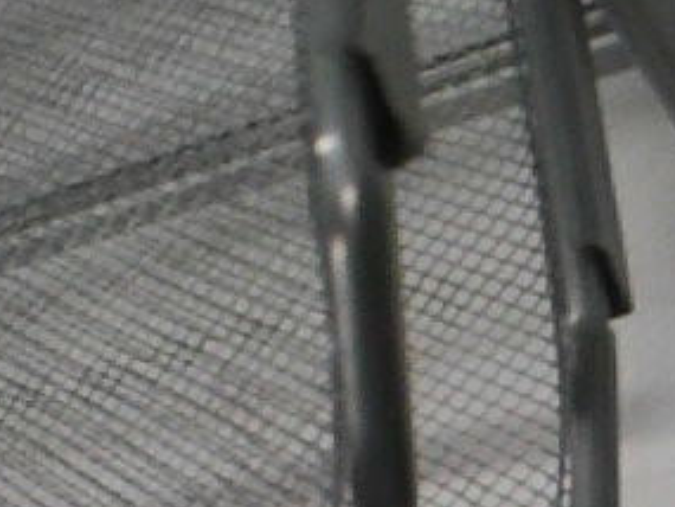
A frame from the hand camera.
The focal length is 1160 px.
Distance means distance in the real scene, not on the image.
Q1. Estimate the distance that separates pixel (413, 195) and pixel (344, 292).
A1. 5.7 inches

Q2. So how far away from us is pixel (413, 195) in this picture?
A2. 9.9 inches

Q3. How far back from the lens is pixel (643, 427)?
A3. 8.5 inches

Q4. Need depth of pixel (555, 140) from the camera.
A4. 6.2 inches

